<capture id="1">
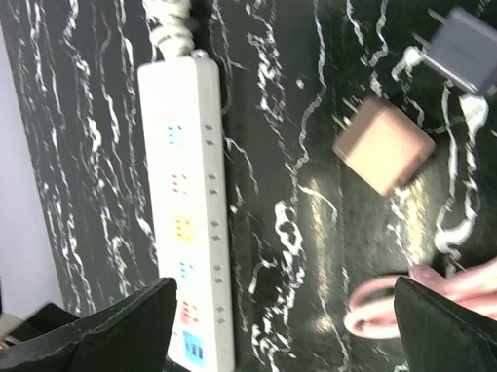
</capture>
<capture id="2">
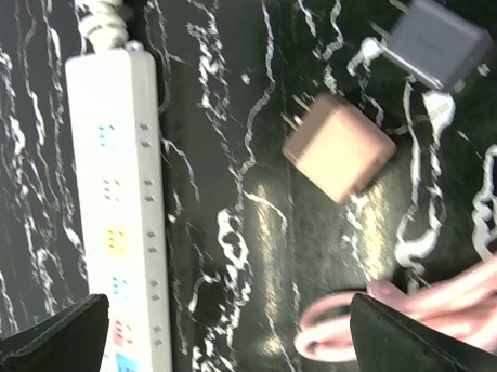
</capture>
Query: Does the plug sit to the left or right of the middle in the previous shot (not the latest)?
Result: right
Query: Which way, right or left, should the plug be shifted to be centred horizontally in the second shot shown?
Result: left
